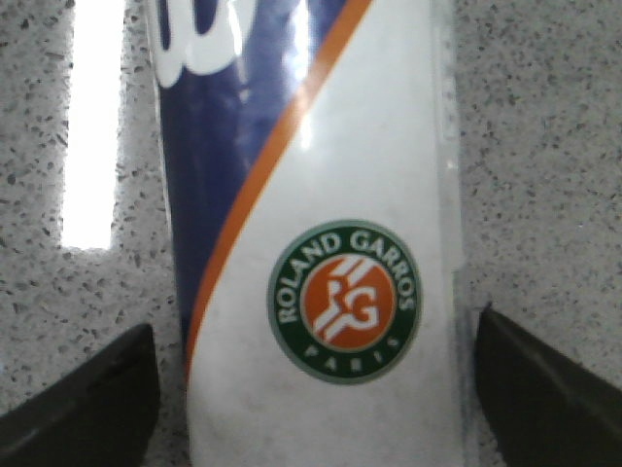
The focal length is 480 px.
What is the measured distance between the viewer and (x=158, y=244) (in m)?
0.149

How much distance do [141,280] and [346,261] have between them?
86mm

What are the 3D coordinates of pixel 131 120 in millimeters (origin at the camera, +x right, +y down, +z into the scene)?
(-53, -31, 145)

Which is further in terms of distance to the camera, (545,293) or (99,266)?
(545,293)

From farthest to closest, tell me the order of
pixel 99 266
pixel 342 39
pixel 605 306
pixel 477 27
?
pixel 605 306 > pixel 477 27 > pixel 99 266 > pixel 342 39

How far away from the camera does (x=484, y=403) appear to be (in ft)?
0.365

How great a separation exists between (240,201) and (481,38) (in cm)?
12.7

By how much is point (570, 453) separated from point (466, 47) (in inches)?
5.30

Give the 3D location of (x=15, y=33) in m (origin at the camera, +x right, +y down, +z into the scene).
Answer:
(-0.083, -0.053, 0.136)

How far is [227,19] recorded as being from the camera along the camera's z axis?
8.2 centimetres

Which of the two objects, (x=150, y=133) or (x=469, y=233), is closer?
(x=150, y=133)

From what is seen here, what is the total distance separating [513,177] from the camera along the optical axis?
17.6cm

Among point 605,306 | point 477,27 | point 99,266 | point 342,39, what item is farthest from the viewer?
point 605,306

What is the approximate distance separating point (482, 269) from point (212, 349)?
0.386 ft

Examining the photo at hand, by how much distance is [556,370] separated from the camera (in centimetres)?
8.5

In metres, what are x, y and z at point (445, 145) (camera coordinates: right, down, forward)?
(0.041, -0.023, 0.144)

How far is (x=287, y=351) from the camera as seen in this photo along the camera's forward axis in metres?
0.088

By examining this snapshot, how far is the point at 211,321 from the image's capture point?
91mm

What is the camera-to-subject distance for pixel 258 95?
83 mm

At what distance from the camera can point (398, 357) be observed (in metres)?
0.092

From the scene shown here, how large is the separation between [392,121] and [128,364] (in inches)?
2.77

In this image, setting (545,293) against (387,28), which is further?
(545,293)

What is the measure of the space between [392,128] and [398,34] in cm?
1.7
